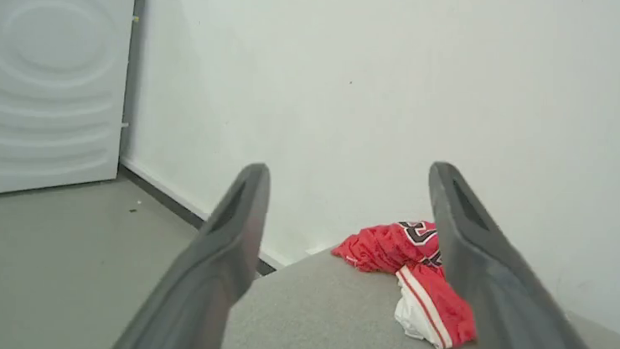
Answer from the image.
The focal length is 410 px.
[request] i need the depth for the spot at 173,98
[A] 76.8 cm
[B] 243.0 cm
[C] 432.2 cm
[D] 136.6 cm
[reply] [D]
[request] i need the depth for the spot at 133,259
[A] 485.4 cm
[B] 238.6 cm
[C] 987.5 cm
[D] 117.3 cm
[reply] [D]
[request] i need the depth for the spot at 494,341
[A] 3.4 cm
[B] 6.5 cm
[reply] [B]
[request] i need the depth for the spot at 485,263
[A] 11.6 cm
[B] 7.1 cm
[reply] [B]
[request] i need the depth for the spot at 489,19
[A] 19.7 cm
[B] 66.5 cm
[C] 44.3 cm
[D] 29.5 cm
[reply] [B]
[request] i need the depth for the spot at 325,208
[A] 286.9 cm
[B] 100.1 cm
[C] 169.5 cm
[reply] [B]
